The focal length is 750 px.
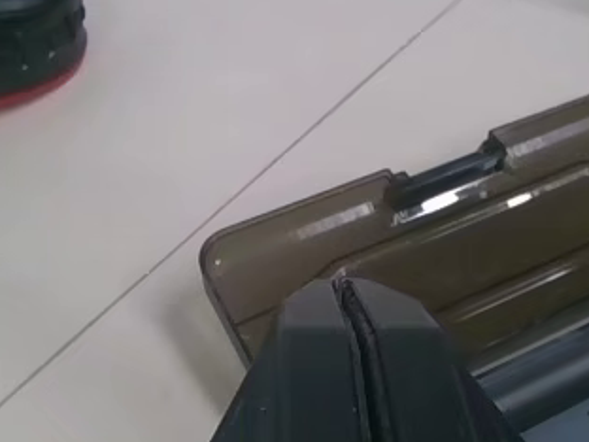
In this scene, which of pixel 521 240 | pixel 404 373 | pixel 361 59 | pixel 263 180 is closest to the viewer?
pixel 404 373

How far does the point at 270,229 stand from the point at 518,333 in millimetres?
93

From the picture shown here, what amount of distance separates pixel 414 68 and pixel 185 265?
16.9 centimetres

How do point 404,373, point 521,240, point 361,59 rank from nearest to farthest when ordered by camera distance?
point 404,373, point 521,240, point 361,59

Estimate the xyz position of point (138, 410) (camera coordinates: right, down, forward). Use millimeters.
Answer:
(-50, 62, 236)

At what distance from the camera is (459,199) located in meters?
0.282

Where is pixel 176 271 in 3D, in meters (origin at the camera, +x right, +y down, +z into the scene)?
(-0.045, 0.020, 0.284)

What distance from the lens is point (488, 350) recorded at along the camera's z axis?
0.233m

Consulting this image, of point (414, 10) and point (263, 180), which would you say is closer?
point (263, 180)

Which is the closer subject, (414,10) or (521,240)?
(521,240)

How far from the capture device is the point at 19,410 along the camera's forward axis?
0.784 feet

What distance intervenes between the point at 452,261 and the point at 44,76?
0.782 feet

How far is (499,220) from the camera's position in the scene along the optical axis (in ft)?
0.897

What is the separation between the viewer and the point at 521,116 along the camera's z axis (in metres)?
0.344

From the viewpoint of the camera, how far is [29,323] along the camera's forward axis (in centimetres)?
26.8

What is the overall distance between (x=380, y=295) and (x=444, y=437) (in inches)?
0.89

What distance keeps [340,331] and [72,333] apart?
0.208 meters

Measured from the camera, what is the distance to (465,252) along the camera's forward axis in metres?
0.263

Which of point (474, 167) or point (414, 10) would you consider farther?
point (414, 10)

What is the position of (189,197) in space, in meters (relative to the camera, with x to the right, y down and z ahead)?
(-0.045, -0.009, 0.318)

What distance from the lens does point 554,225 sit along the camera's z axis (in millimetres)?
269

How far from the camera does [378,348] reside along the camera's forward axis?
0.073m

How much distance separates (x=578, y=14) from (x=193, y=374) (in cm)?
29.9
